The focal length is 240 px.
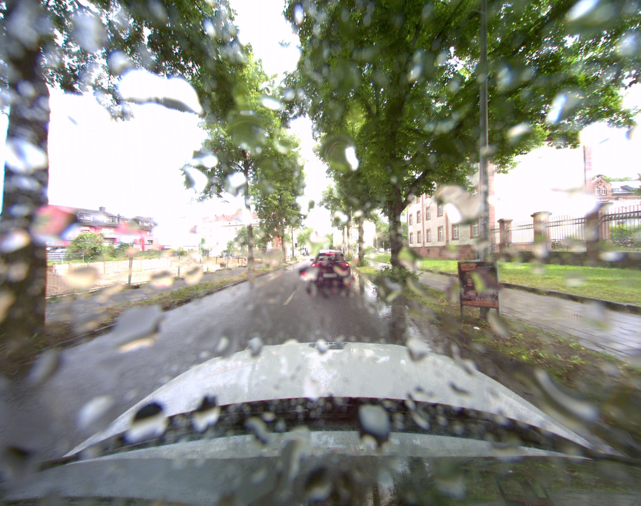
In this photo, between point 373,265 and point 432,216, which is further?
point 432,216

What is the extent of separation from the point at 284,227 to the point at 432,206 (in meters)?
21.6

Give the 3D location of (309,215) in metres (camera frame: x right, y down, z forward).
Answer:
(-2.03, -4.56, 30.42)

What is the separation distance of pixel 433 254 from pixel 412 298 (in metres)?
30.7

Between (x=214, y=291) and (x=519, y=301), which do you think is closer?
(x=519, y=301)

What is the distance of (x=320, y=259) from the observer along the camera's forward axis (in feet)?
33.0

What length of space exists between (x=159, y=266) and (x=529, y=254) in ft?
237

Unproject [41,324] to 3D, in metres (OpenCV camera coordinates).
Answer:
(-5.12, 1.31, 4.34)

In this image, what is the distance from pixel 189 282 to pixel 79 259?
166ft

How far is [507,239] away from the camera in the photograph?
20.5 metres

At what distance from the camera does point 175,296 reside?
329 inches

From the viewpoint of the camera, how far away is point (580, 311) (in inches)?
204

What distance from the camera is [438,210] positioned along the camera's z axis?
1294 inches

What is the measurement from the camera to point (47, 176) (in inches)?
175

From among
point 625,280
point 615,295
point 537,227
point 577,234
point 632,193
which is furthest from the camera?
point 632,193

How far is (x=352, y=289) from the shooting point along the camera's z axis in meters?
9.73

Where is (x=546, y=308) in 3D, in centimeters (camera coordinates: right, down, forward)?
(508, 129, 551)

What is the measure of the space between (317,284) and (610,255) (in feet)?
52.7

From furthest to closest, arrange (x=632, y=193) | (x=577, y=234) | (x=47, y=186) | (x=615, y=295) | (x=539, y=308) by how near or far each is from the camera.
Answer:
(x=632, y=193), (x=577, y=234), (x=615, y=295), (x=539, y=308), (x=47, y=186)

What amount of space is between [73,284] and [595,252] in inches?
1843

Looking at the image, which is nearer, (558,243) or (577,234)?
(558,243)

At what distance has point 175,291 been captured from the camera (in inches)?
380

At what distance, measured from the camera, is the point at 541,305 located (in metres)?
5.72
